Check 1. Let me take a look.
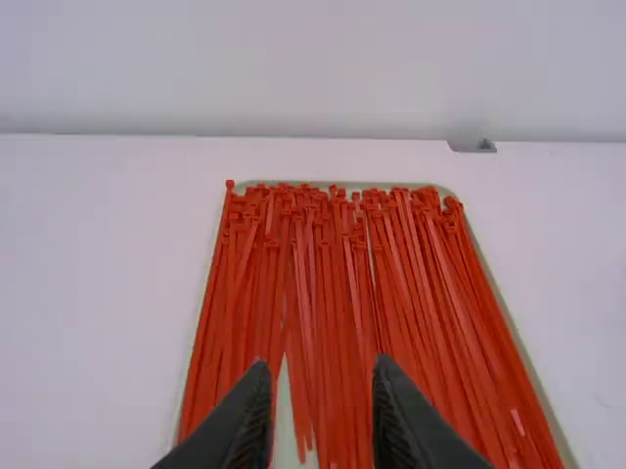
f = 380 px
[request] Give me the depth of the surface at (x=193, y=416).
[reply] 25.8 centimeters
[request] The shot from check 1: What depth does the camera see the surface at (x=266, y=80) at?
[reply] 50.2 centimeters
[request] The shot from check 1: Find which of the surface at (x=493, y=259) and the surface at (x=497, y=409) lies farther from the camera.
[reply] The surface at (x=493, y=259)
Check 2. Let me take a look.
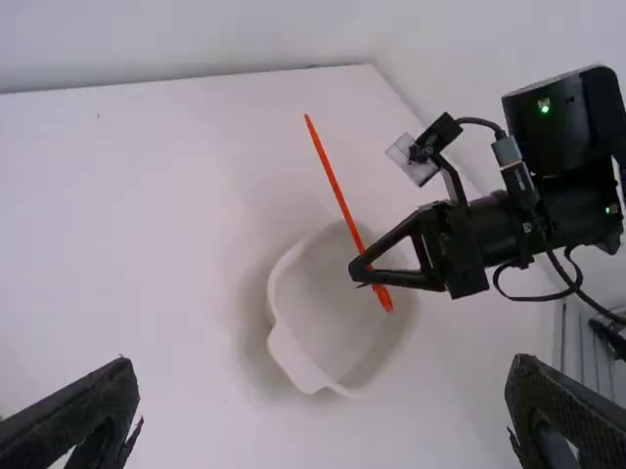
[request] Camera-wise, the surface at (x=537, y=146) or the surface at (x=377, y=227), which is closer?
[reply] The surface at (x=537, y=146)
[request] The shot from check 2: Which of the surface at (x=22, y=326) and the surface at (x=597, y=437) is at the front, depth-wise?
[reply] The surface at (x=597, y=437)
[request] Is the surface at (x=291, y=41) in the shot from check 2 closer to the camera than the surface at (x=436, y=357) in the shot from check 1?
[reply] No
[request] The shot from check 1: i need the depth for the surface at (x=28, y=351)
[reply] 29.0 centimeters
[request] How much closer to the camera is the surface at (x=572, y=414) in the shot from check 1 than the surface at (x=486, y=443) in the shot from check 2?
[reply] 16.4 centimeters
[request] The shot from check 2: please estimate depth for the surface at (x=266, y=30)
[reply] 52.9 centimeters
